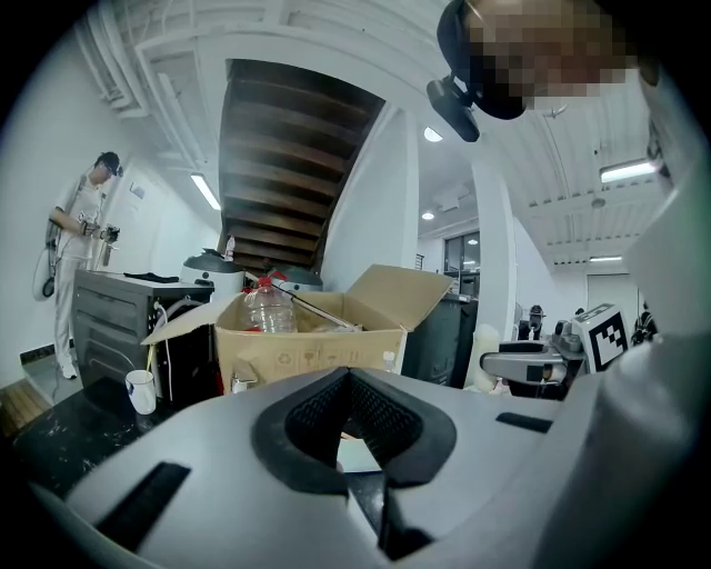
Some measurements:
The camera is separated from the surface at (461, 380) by 3.8 ft.
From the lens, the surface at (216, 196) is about 7.0 ft away.
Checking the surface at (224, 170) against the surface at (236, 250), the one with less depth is the surface at (224, 170).
